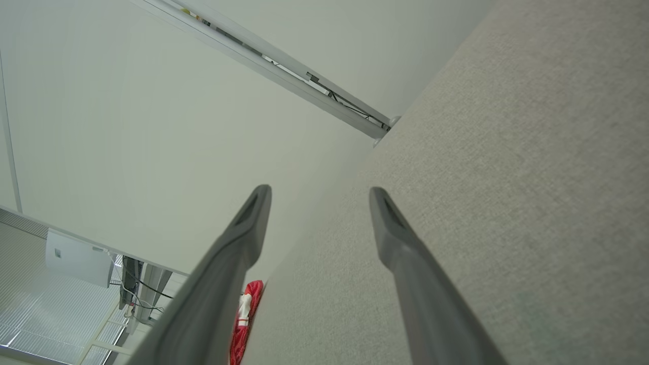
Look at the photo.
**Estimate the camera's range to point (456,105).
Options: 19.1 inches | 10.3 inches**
10.3 inches

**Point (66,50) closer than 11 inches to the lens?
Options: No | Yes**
No

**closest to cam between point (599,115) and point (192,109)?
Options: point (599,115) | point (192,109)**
point (599,115)

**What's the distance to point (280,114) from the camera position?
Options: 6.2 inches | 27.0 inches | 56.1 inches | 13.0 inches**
27.0 inches

